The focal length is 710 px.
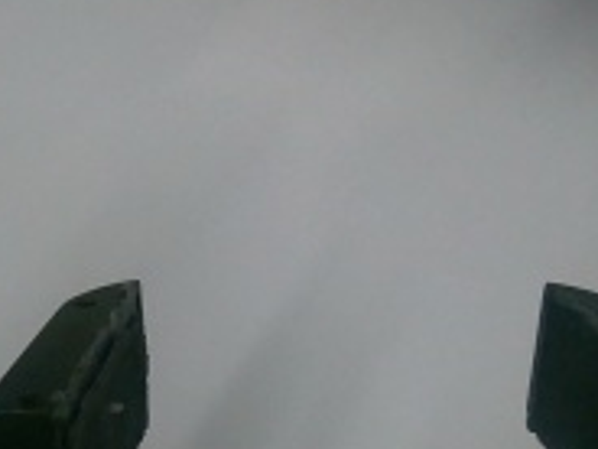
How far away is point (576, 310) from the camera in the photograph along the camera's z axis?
0.299 ft

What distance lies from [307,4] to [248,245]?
13.1 cm

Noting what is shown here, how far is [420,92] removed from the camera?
31.0 centimetres

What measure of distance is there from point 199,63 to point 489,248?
143 millimetres

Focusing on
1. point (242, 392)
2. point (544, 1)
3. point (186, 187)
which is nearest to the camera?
point (242, 392)

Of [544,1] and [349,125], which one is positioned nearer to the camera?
[349,125]

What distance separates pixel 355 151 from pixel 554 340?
0.20 metres

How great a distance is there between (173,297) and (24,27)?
5.78 inches

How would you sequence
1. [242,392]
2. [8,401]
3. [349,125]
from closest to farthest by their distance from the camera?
1. [8,401]
2. [242,392]
3. [349,125]

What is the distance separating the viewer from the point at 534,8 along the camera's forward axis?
346 millimetres

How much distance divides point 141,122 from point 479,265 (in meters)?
0.14

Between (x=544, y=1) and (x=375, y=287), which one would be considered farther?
(x=544, y=1)

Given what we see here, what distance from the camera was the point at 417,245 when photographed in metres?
0.27

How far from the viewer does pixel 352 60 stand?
0.32 metres

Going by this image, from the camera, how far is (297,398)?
231 millimetres

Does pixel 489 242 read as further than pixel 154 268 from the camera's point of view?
Yes

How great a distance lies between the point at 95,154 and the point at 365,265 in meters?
0.11

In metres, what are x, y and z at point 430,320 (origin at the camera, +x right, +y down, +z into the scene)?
(0.047, 0.034, 0.251)

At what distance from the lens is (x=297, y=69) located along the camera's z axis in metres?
0.31

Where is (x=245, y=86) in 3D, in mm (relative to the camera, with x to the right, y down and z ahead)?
(-23, -57, 302)

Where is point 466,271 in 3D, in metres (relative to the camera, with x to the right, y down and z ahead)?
(0.062, 0.018, 0.264)

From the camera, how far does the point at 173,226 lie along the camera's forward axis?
26.2 centimetres

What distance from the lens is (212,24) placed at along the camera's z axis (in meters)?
0.32
